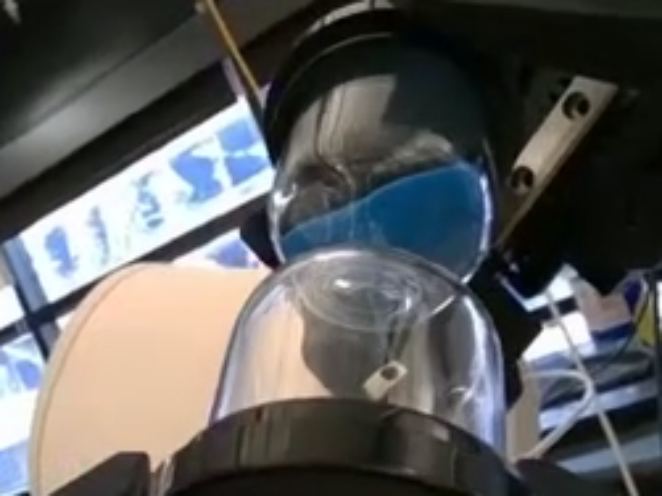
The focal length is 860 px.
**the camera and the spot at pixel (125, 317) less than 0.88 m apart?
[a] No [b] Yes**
[b] Yes

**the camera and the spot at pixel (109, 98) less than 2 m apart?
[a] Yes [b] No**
[b] No

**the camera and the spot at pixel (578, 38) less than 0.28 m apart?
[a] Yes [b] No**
[a] Yes

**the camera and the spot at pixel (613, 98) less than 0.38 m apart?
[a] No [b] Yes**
[b] Yes

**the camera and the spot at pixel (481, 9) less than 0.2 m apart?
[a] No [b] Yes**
[b] Yes

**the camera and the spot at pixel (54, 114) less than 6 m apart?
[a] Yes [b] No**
[a] Yes

